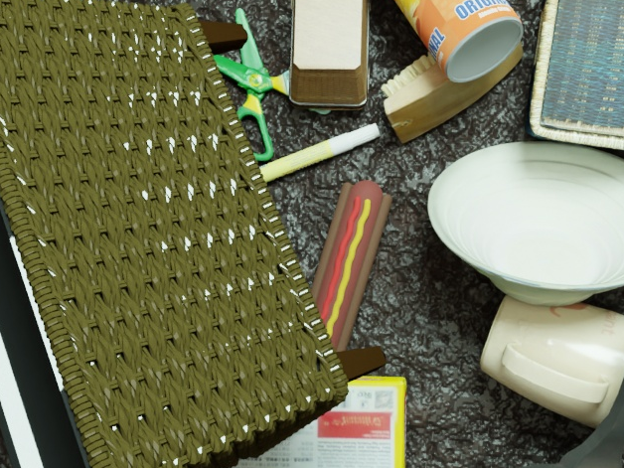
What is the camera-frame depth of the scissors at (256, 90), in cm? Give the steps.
Edges: (239, 8), (265, 162)
Real size parallel to the image plane ~ 12.5 cm
Apparent size = sqrt((265 - 239)**2 + (162 - 8)**2) = 156 px
Focal length ~ 910 px
Depth = focal length * real size / apparent size = 910 * 12.5 / 156 = 72.9 cm
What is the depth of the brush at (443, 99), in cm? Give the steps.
Edges: (393, 130), (521, 45)
Real size parallel to the image plane ~ 11.7 cm
Apparent size = sqrt((521 - 393)**2 + (130 - 45)**2) = 154 px
Depth = focal length * real size / apparent size = 910 * 11.7 / 154 = 69.1 cm
